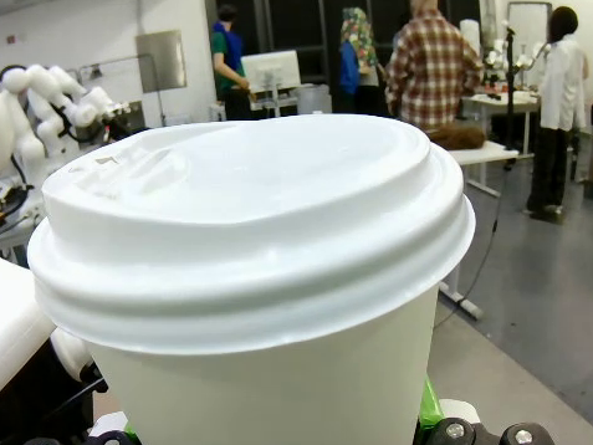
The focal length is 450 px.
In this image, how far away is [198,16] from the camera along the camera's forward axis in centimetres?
524.7

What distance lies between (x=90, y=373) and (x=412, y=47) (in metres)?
2.369

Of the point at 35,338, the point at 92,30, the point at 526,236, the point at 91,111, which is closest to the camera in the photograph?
the point at 35,338

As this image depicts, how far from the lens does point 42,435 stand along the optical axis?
187 mm

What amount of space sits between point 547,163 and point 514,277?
1.268 meters

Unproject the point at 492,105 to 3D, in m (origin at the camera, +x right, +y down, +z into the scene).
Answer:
(1.567, -0.945, 3.305)

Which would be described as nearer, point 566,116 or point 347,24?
point 566,116

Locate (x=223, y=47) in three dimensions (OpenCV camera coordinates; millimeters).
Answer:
(-655, -1627, 3957)

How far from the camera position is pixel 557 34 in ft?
9.345

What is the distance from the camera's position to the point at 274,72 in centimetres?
465.0

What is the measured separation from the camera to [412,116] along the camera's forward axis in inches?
94.56

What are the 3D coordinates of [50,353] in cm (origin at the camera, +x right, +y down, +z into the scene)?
(-11.9, 6.2, 19.0)

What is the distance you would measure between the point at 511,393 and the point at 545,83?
2428 mm

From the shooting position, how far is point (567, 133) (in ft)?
10.158

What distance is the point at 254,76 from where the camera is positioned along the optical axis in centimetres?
459.4

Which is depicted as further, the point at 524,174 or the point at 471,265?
the point at 524,174

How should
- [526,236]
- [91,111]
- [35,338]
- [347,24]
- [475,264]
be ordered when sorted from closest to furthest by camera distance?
[35,338]
[91,111]
[475,264]
[526,236]
[347,24]

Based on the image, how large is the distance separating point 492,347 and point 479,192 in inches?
88.03

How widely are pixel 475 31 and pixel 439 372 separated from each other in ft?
20.026

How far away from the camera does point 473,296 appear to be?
2.367 metres

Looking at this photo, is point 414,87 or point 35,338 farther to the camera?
point 414,87

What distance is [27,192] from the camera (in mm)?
2158

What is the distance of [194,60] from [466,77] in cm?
394.2
